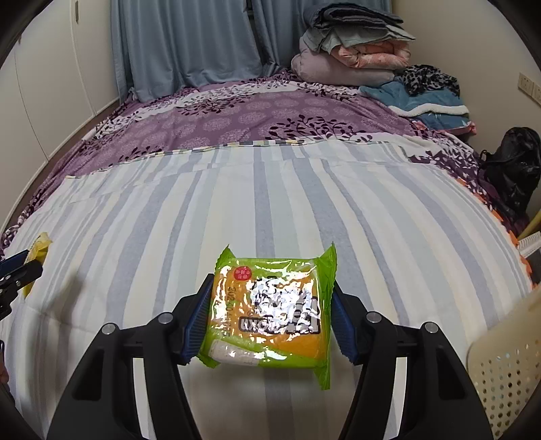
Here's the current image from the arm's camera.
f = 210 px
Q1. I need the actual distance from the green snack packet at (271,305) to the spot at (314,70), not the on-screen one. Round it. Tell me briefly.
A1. Close to 117 cm.

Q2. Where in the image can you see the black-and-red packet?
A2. I can't tell, because I don't see any black-and-red packet.

